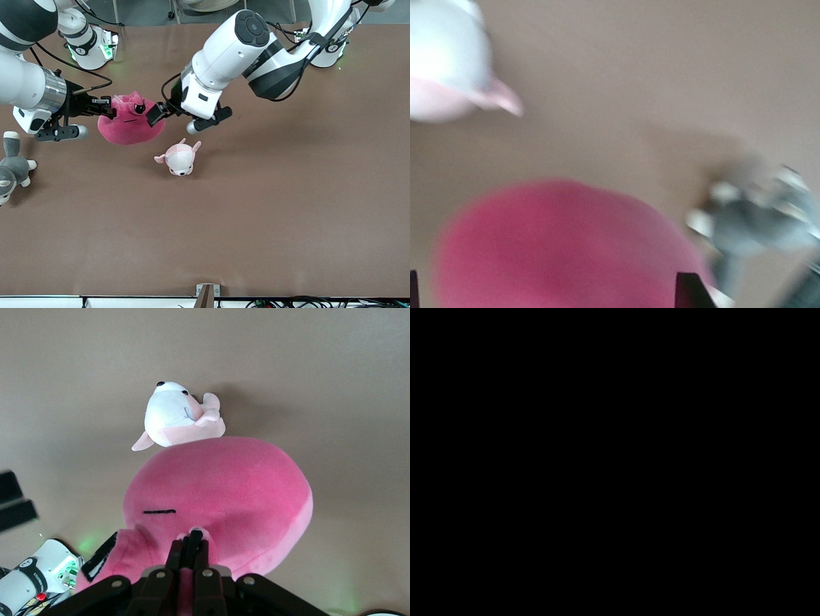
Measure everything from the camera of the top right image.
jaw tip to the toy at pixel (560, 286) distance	2.9 centimeters
